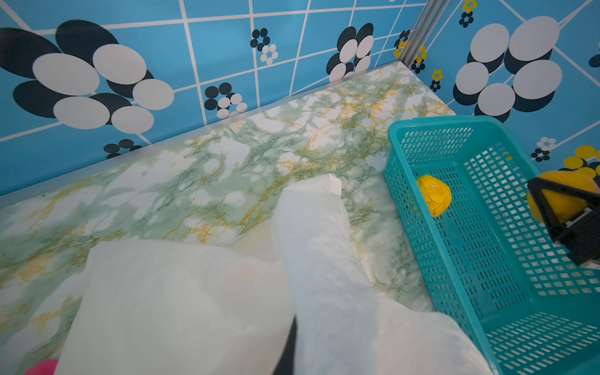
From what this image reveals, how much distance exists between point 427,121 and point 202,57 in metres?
0.395

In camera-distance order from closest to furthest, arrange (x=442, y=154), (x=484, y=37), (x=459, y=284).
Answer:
(x=459, y=284) → (x=442, y=154) → (x=484, y=37)

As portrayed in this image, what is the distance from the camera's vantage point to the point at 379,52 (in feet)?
1.952

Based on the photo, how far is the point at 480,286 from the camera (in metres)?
0.360

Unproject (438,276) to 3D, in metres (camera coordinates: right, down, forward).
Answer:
(0.181, 0.139, 0.304)

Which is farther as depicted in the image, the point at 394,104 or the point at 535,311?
the point at 394,104

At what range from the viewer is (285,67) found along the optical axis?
450mm

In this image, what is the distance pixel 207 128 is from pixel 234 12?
0.201 m

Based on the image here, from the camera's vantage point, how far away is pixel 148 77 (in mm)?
319

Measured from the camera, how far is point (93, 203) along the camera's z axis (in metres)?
0.318

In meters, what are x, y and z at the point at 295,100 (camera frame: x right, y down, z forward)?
(-0.040, -0.157, 0.485)

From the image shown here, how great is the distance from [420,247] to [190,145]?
1.415 feet

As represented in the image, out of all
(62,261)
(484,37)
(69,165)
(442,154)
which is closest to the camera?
(62,261)

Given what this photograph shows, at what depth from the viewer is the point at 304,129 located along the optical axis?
45.1 cm

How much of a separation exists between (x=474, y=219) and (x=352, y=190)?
0.254 meters

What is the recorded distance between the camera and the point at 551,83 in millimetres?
449

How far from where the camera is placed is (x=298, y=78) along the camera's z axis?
0.493m

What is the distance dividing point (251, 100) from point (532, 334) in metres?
0.595

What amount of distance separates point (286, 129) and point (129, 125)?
0.883 ft

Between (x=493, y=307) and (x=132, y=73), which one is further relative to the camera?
(x=493, y=307)

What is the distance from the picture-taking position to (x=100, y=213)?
313 mm

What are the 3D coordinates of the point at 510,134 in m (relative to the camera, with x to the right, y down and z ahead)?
(0.374, -0.068, 0.399)
